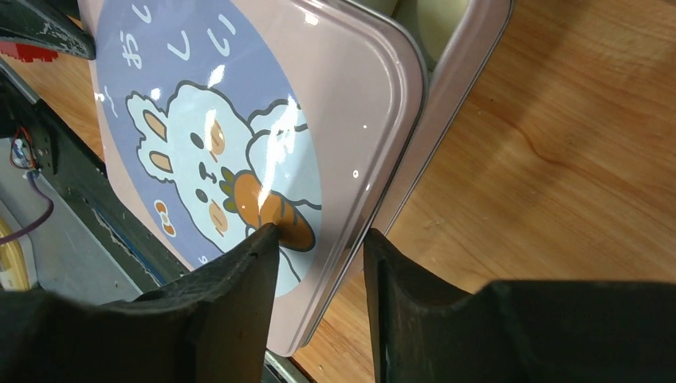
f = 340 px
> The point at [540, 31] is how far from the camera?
12.7 cm.
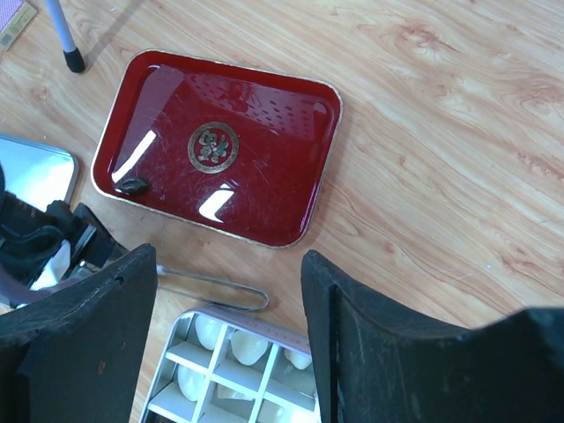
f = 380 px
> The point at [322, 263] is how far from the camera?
12.2 cm.
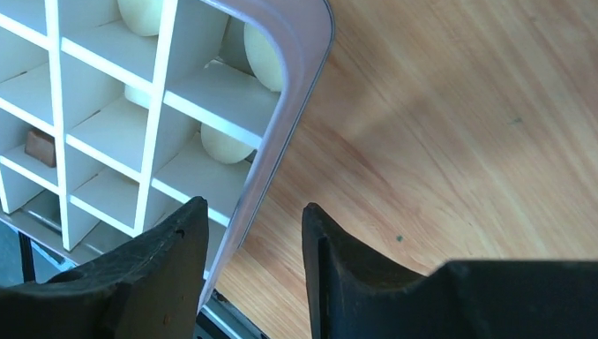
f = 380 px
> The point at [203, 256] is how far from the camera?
13.4 cm.
